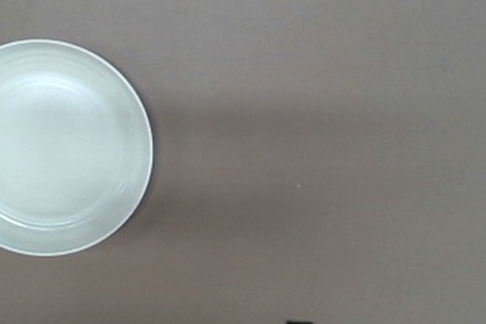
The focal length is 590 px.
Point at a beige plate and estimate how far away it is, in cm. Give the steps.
Position in the image: (41, 145)
Opposite edges: (42, 39), (42, 255)
Size in pixels = 255 - 39 = 216 px
True size: about 19.9 cm
Depth = focal length * true size / size in pixels = 590 * 19.9 / 216 = 54.4 cm
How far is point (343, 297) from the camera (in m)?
0.57
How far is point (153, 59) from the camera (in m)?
0.53
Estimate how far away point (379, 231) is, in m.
0.56
